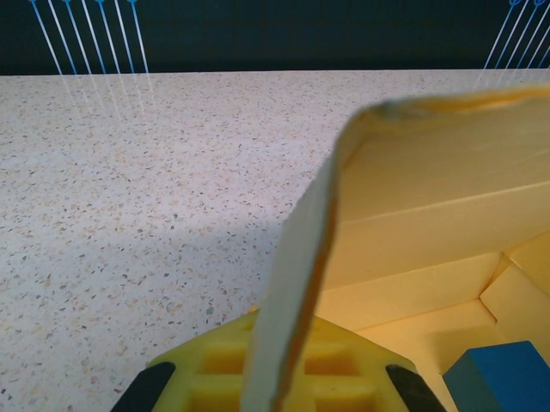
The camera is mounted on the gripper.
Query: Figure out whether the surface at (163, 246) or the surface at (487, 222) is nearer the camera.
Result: The surface at (487, 222).
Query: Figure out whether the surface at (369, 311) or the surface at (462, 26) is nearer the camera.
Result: The surface at (369, 311).
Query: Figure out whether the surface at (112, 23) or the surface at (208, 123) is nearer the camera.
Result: The surface at (208, 123).
